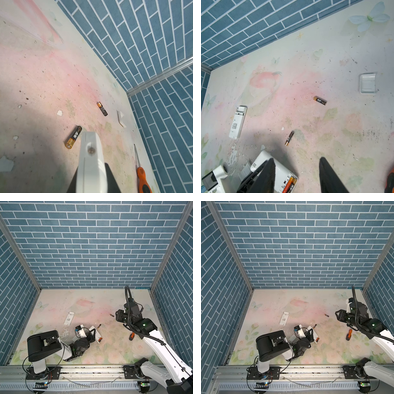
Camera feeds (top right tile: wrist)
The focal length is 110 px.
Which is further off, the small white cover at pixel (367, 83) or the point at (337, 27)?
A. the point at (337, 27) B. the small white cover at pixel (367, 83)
A
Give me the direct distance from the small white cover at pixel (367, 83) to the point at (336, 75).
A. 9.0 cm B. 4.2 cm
A
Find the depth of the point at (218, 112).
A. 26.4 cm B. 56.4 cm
B
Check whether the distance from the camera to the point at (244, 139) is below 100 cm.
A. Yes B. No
A
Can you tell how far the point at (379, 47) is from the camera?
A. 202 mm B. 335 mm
B
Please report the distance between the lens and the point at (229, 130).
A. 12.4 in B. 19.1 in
B
